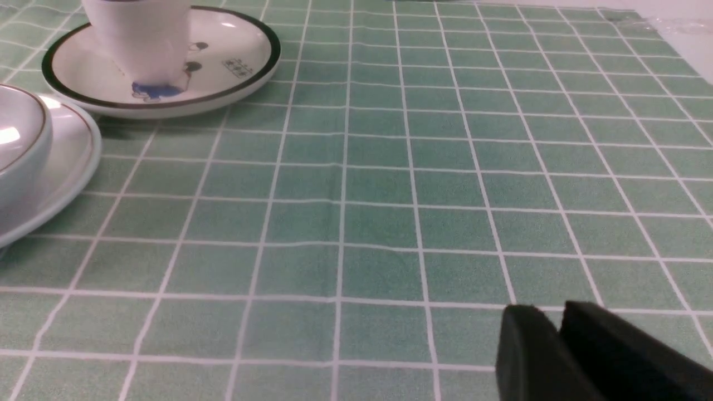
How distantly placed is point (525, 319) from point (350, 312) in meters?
0.178

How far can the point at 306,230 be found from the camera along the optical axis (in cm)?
31.2

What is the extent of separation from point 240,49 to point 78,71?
0.441ft

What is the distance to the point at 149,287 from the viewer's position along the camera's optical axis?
0.275 m

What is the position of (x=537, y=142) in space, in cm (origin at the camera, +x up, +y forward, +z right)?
(5.2, 39.4, 13.3)

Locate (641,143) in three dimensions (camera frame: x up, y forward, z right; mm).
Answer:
(52, 399, 216)

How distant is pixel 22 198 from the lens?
290 millimetres

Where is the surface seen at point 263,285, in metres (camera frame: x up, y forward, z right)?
(-0.042, 0.280, -0.057)

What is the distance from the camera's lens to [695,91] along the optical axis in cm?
46.5

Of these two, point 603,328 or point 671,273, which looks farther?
point 671,273

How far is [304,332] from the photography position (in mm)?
258

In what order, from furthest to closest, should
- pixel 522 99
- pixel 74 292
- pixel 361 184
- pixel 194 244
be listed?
pixel 522 99, pixel 361 184, pixel 194 244, pixel 74 292

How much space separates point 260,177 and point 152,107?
97 millimetres

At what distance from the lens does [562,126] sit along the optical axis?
41.2 centimetres

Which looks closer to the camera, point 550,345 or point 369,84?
point 550,345

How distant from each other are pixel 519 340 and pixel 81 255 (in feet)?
0.894

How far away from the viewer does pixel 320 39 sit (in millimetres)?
509

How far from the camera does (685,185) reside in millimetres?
362

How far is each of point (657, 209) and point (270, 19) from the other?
41.0 cm

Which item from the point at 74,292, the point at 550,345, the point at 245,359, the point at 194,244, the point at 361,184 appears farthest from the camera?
the point at 361,184

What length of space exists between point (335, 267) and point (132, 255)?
4.57 inches

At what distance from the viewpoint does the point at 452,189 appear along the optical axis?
1.140ft
